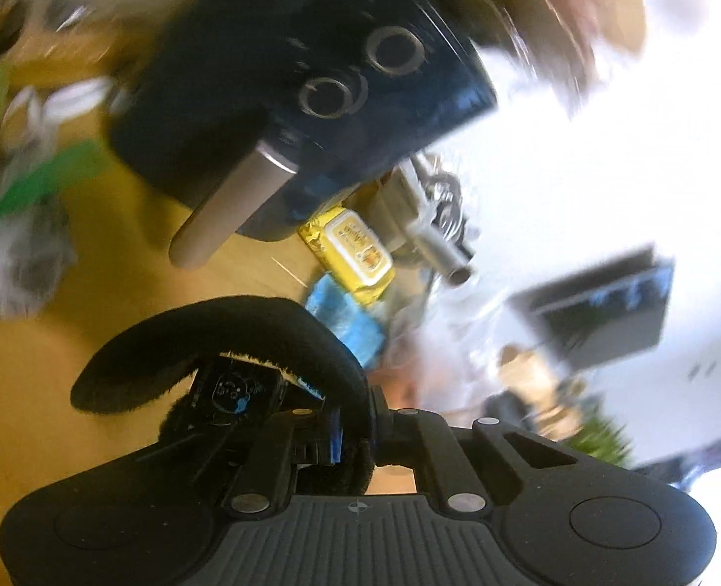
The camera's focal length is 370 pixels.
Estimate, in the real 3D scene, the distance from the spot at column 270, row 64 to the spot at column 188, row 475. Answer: The actual distance between the spot at column 270, row 64 and the spot at column 188, row 475 is close to 25.4 centimetres.
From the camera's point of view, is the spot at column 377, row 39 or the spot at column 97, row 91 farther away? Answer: Out of the spot at column 97, row 91 and the spot at column 377, row 39, the one further from the camera is the spot at column 97, row 91.
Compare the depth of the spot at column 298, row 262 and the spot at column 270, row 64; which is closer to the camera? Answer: Between the spot at column 270, row 64 and the spot at column 298, row 262, the nearer to the camera turns out to be the spot at column 270, row 64.
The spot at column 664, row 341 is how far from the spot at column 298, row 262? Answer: Straight-line distance, the spot at column 298, row 262 to the spot at column 664, row 341: 207.0 centimetres.
